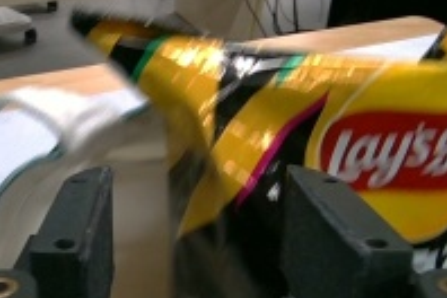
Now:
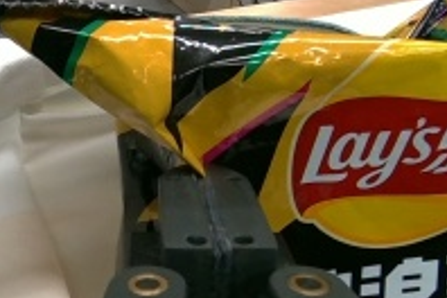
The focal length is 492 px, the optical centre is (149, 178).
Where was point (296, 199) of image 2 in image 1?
hidden
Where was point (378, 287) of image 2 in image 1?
out of view
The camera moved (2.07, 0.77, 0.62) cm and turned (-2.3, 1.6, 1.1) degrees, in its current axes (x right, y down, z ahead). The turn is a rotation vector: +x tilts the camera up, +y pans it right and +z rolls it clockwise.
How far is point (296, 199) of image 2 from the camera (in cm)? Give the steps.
In image 1: hidden, so can't triangulate
Estimated depth: about 11.9 cm
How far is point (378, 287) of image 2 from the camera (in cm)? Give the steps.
In image 1: out of view, so can't triangulate
Estimated depth: about 13.8 cm
